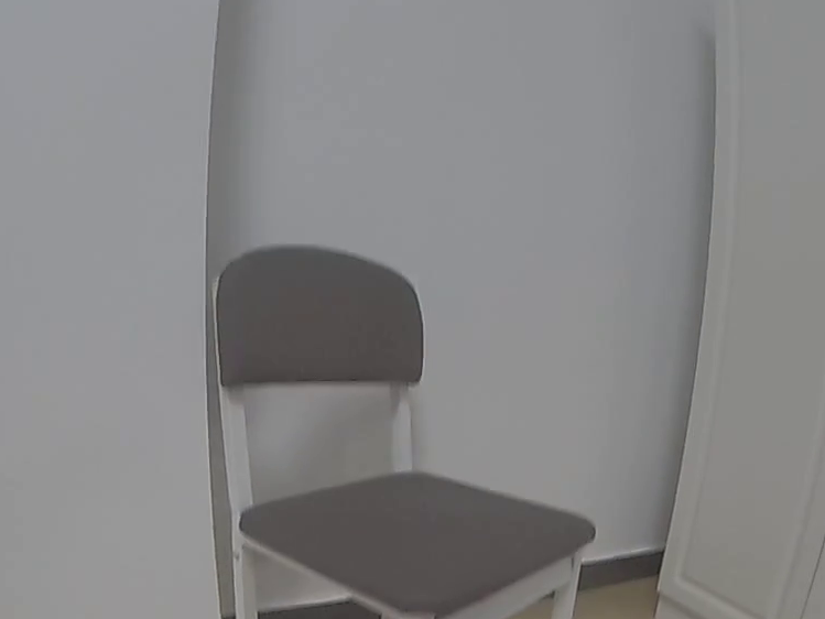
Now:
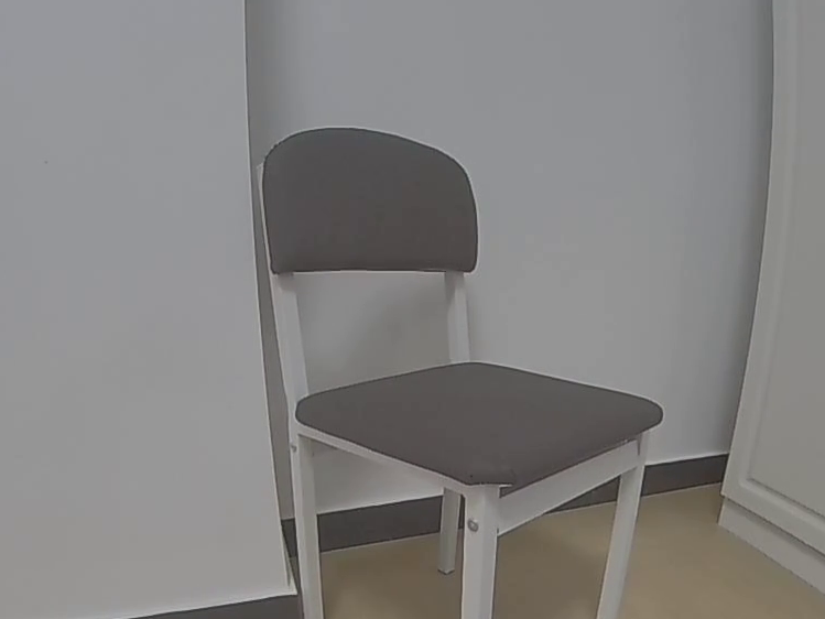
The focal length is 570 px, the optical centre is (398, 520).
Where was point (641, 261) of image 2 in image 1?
[580, 369]
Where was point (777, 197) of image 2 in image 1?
[711, 310]
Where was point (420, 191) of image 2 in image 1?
[369, 307]
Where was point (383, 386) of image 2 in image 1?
[326, 498]
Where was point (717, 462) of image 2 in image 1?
[653, 558]
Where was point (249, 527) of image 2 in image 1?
out of view
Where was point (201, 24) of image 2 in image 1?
[167, 135]
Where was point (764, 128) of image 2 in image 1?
[702, 239]
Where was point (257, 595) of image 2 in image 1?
out of view
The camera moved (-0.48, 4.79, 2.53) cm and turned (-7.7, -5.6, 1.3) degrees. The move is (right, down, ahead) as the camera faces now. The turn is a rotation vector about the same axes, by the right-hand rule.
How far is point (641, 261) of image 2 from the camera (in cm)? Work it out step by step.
Same point in image 1: (580, 369)
Lens distortion: too large to triangulate
Depth by eye ≈ 117.8 cm
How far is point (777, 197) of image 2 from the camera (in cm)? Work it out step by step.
Same point in image 1: (711, 310)
Lens distortion: too large to triangulate
Depth by eye ≈ 95.4 cm
